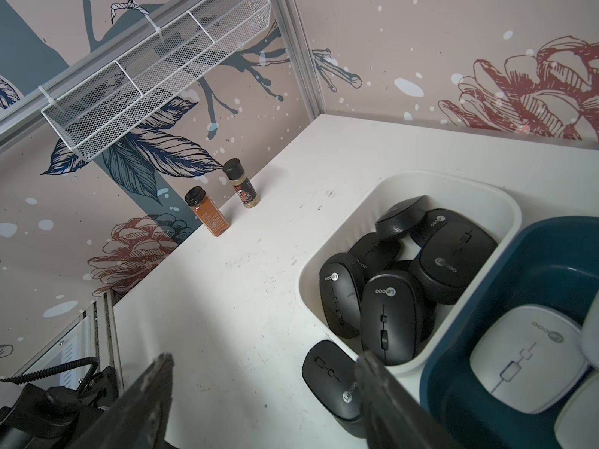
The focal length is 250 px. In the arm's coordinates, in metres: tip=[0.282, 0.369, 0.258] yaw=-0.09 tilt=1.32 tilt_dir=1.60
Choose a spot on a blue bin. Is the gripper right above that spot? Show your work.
Blue bin: at (550, 253)
Going straight down, the gripper lands: below the picture
Error right in the picture ≈ 0.226 m
Error up in the picture ≈ 0.138 m
Picture right, in the arm's axes = (cos(yaw), sin(yaw)) = (cos(-0.09), sin(-0.09)) = (0.996, -0.090)
Picture up, in the arm's axes = (-sin(yaw), cos(yaw)) = (0.090, 0.996)
Move = error right × picture right + error up × picture up = 0.226 × (0.996, -0.090) + 0.138 × (0.090, 0.996) = (0.238, 0.117) m
Goal = tip + move = (0.282, 0.369) + (0.238, 0.117) = (0.520, 0.486) m
Length of the move = √(0.238² + 0.117²) = 0.265 m
Lined up (within 0.02 m)? 0.265 ≥ 0.02, so no
